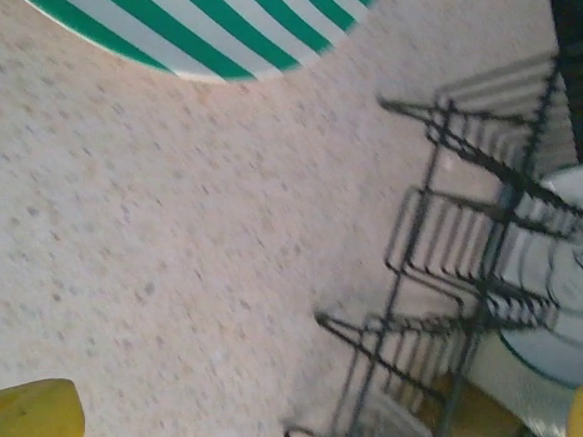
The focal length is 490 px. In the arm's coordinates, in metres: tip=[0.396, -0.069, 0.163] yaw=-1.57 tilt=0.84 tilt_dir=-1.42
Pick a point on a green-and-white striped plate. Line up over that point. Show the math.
Green-and-white striped plate: pixel (197, 4)
Where the gripper would land: (40, 228)
Offset right in the image ≈ 0.065 m
Offset up in the image ≈ 0.081 m
Image right, in the arm's axes = (cos(yaw), sin(yaw)) = (cos(-1.57), sin(-1.57)) = (0.001, -1.000)
Image up, in the arm's axes = (-sin(yaw), cos(yaw)) = (1.000, 0.001)
Move = offset right × image right + offset up × image up = 0.065 × (0.001, -1.000) + 0.081 × (1.000, 0.001) = (0.081, -0.065) m
New position = tip + move = (0.396, -0.069) + (0.081, -0.065) = (0.477, -0.134) m
Length of the move = √(0.081² + (-0.065)²) = 0.104 m
Already lined up (within 0.02 m)? 0.104 ≥ 0.02, so no
